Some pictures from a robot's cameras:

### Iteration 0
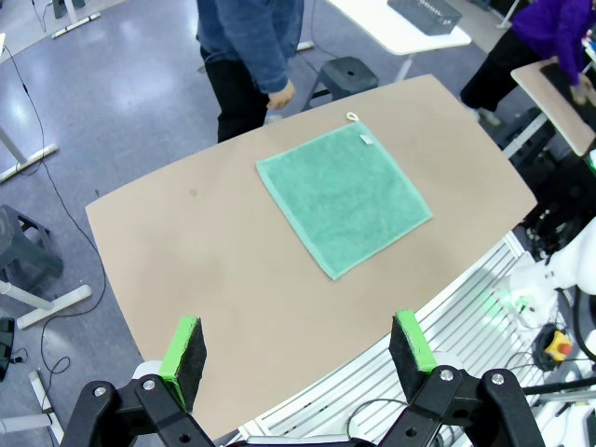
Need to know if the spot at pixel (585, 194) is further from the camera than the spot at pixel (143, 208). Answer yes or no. yes
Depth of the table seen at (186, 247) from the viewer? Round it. 71 centimetres

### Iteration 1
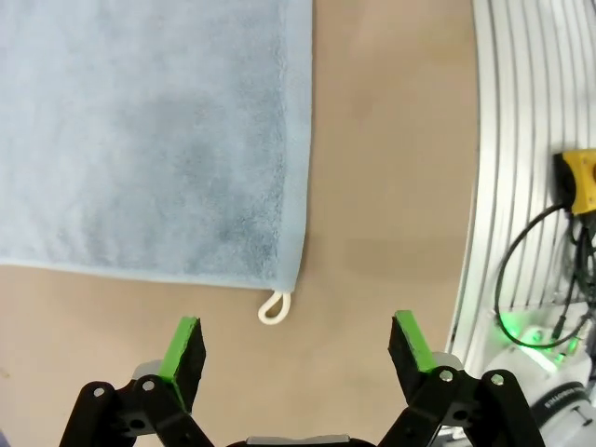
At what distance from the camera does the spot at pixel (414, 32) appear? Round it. 21 centimetres

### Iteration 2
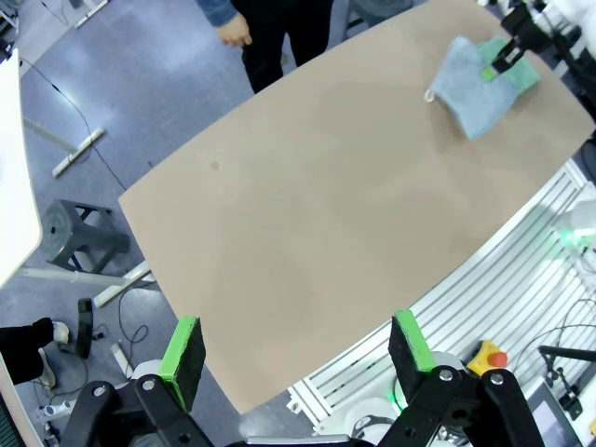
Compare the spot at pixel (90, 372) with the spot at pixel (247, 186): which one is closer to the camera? the spot at pixel (247, 186)
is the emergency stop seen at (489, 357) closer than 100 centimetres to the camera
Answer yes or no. yes
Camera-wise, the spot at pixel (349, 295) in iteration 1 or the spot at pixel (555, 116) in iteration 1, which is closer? the spot at pixel (349, 295) in iteration 1
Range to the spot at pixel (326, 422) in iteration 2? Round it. 74 centimetres
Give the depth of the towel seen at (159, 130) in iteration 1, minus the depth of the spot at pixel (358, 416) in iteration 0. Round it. -51 centimetres
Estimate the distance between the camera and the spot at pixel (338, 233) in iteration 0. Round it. 77 centimetres
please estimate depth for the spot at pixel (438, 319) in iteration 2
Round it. 76 centimetres
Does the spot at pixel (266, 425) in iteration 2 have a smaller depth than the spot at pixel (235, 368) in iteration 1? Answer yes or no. no
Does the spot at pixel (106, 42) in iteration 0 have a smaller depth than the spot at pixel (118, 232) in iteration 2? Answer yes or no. no
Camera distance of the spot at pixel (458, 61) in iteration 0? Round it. 262 centimetres
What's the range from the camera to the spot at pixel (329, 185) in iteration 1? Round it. 23 centimetres
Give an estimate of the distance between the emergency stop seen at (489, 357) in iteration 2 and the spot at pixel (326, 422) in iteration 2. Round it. 42 centimetres
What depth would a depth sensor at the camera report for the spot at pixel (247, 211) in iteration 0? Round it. 76 centimetres
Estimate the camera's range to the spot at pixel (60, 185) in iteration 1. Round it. 23 centimetres
